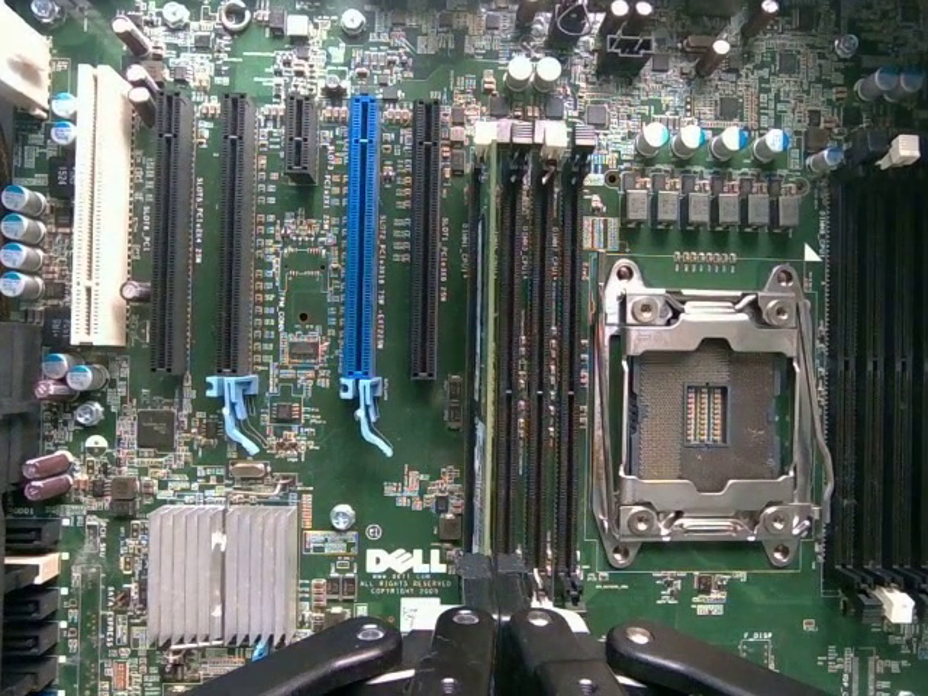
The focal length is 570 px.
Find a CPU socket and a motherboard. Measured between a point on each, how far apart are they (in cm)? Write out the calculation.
CPU socket: at (706, 421), depth ≈ 19.4 cm
Motherboard: at (387, 290), depth ≈ 19.2 cm
Gap in the image plane ≈ 11.7 cm
Depth gap = 19.4 − 19.2 = 0.2 cm
Straight-line distance = √(gap in the image plane² + depth gap²) = √(11.7² + 0.2²) = 11.7 cm
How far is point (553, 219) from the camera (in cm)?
19.2
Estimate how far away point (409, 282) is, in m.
0.192
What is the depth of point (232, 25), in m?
0.189
